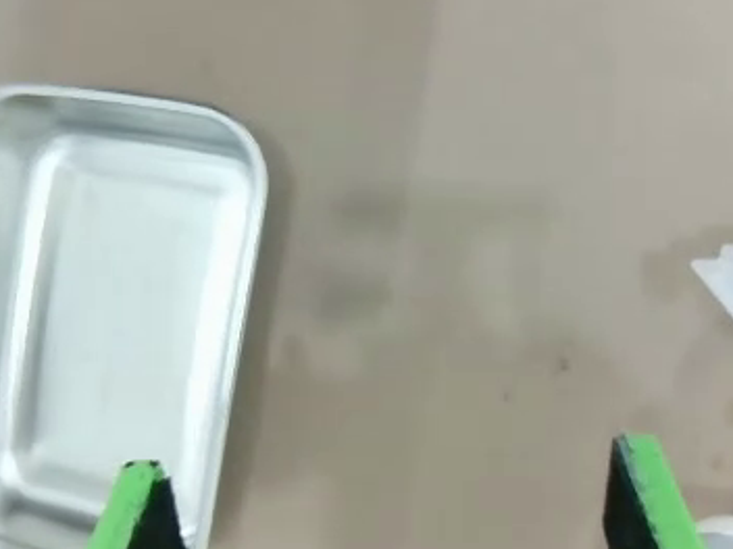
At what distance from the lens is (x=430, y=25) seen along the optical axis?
0.303m

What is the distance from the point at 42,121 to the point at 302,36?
0.118m

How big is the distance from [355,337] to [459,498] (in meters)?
0.079

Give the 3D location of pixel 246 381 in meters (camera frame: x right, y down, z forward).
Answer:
(-0.049, 0.044, 0.308)

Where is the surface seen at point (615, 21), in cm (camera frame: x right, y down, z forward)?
(10.5, -10.8, 29.8)

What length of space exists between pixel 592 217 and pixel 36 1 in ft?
0.875

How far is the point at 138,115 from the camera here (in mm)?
287

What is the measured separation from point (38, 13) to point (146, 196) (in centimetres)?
10.6

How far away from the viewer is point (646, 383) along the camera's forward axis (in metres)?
0.298

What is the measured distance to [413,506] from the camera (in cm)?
30.4

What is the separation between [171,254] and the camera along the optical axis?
1.015ft

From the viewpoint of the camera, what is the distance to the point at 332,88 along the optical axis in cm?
30.6

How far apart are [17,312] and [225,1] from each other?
6.48 inches

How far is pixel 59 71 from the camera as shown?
0.313 meters

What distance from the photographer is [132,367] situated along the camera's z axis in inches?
12.22

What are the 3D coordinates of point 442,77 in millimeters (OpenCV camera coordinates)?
(31, -81, 303)

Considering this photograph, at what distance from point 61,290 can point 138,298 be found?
1.45 inches

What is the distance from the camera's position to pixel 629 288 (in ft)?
0.978
